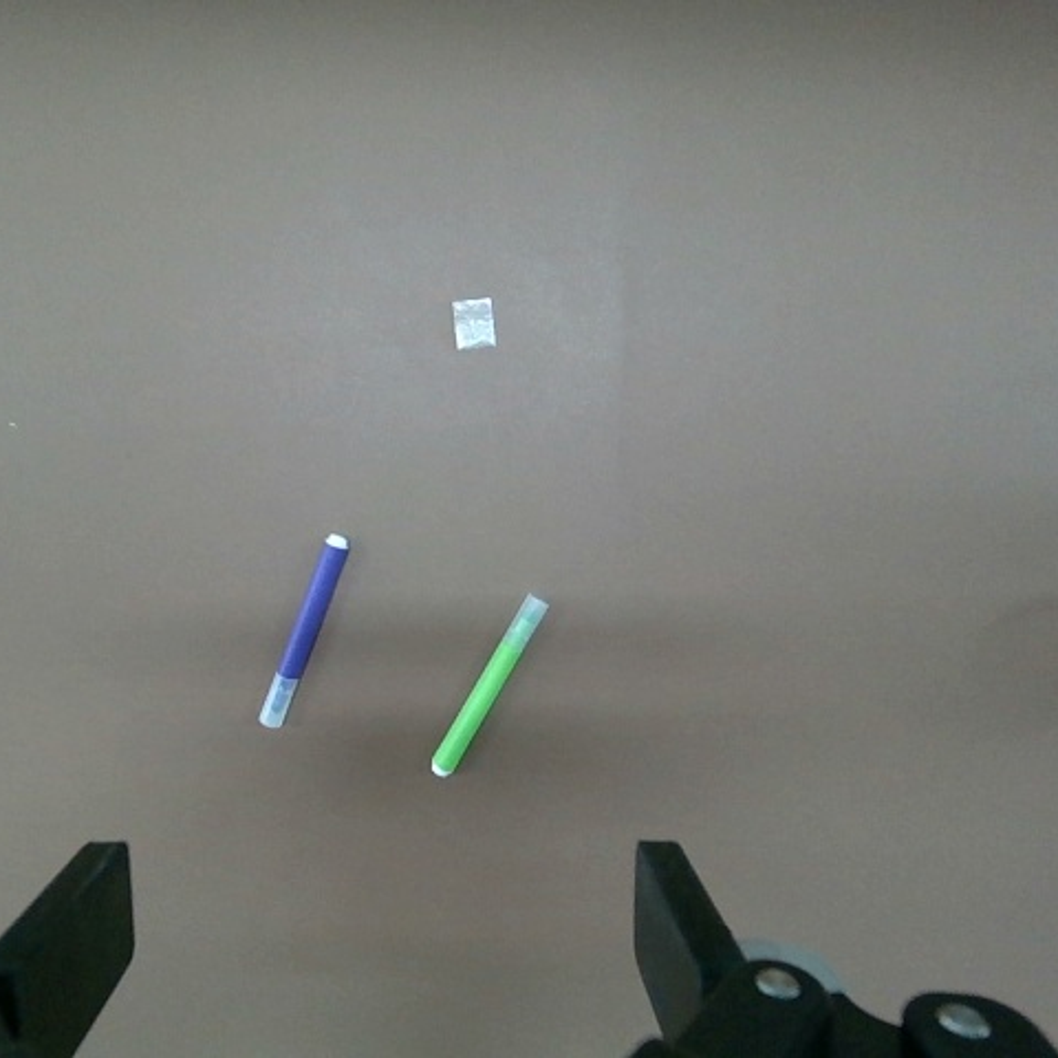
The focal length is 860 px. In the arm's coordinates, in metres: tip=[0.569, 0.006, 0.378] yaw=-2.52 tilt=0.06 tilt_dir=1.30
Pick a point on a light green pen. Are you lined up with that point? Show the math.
Light green pen: pixel (499, 671)
Where the gripper would land: (452, 560)
Error right in the picture ~ 0.028 m
Error up in the picture ~ -0.069 m
Picture right, in the arm's axes = (cos(yaw), sin(yaw)) = (cos(-2.52), sin(-2.52)) = (-0.813, -0.582)
Picture up, in the arm's axes = (-sin(yaw), cos(yaw)) = (0.582, -0.813)
Move = error right * picture right + error up * picture up = 0.028 * (-0.813, -0.582) + (-0.069) * (0.582, -0.813) = (-0.063, 0.040) m
Goal = tip + move = (0.569, 0.006) + (-0.063, 0.040) = (0.506, 0.046) m
Distance to move = sqrt((-0.063)**2 + 0.040**2) = 0.075 m
Lined up (within 0.02 m)? 0.075 >= 0.02, so no
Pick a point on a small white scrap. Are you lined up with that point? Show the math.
Small white scrap: pixel (472, 320)
Where the gripper would land: (452, 560)
Error right in the picture ~ 0.014 m
Error up in the picture ~ 0.149 m
Picture right, in the arm's axes = (cos(yaw), sin(yaw)) = (cos(-2.52), sin(-2.52)) = (-0.813, -0.582)
Picture up, in the arm's axes = (-sin(yaw), cos(yaw)) = (0.582, -0.813)
Move = error right * picture right + error up * picture up = 0.014 * (-0.813, -0.582) + 0.149 * (0.582, -0.813) = (0.075, -0.129) m
Goal = tip + move = (0.569, 0.006) + (0.075, -0.129) = (0.644, -0.123) m
Distance to move = sqrt(0.075**2 + (-0.129)**2) = 0.149 m
Lined up (within 0.02 m)? 0.149 >= 0.02, so no
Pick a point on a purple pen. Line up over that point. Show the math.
Purple pen: pixel (336, 545)
Where the gripper would land: (452, 560)
Error right in the picture ~ -0.073 m
Error up in the picture ~ 0.011 m
Picture right, in the arm's axes = (cos(yaw), sin(yaw)) = (cos(-2.52), sin(-2.52)) = (-0.813, -0.582)
Picture up, in the arm's axes = (-sin(yaw), cos(yaw)) = (0.582, -0.813)
Move = error right * picture right + error up * picture up = -0.073 * (-0.813, -0.582) + 0.011 * (0.582, -0.813) = (0.066, 0.034) m
Goal = tip + move = (0.569, 0.006) + (0.066, 0.034) = (0.635, 0.040) m
Distance to move = sqrt(0.066**2 + 0.034**2) = 0.074 m
Lined up before the move (within 0.02 m)? 0.074 >= 0.02, so no
